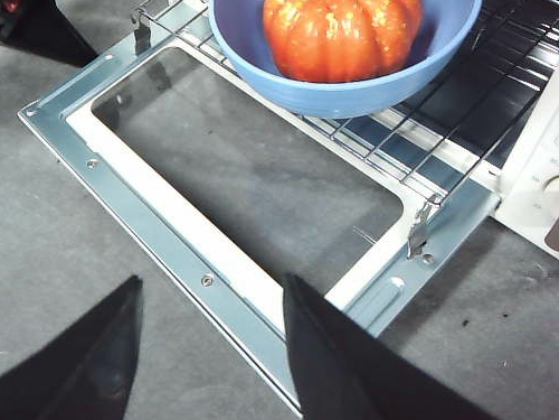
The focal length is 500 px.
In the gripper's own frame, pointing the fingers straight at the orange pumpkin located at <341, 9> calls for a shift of 6.3 cm to the right and 5.6 cm up.
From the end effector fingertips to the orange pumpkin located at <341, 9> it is 17.5 cm.
